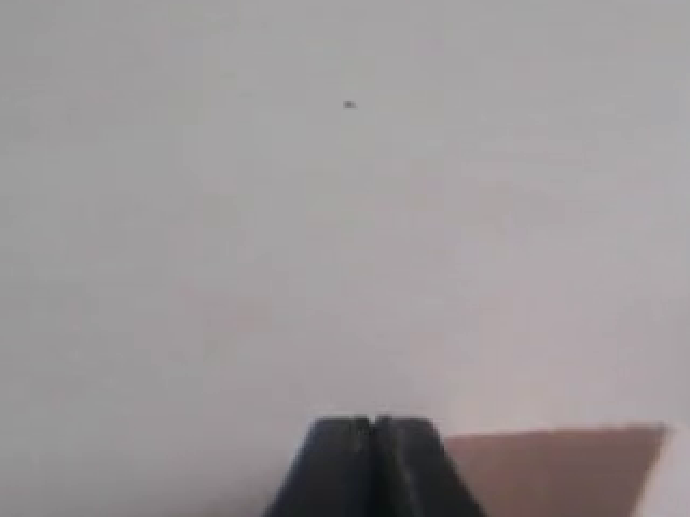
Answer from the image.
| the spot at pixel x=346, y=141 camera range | 20 centimeters |
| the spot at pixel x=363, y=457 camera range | 10 centimeters |
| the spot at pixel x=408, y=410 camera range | 20 centimeters |
